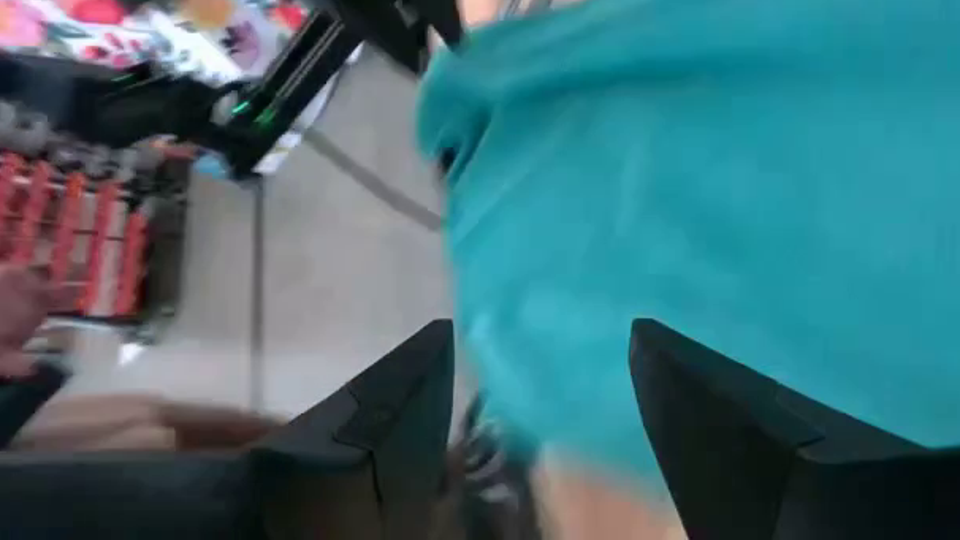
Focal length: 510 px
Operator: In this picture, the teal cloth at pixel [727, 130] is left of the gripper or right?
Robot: right
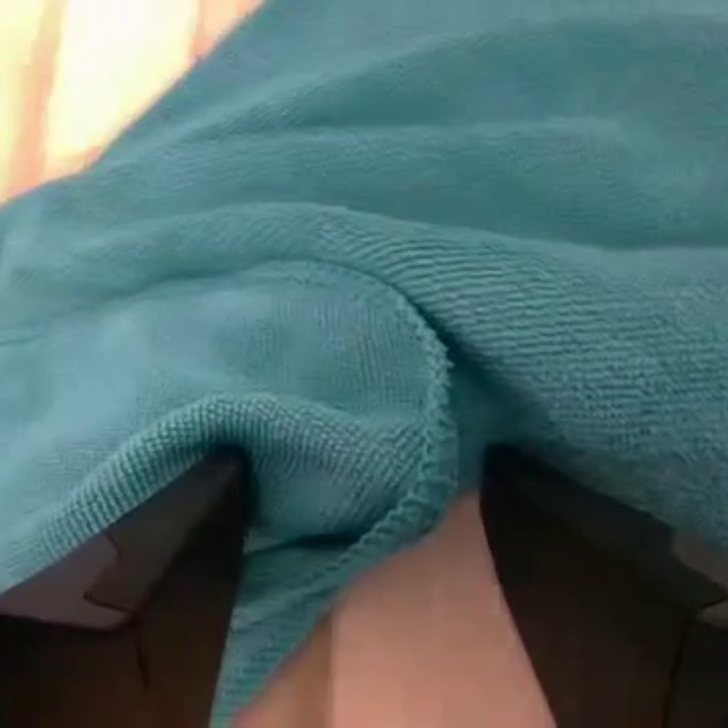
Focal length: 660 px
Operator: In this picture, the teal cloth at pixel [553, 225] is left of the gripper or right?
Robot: right
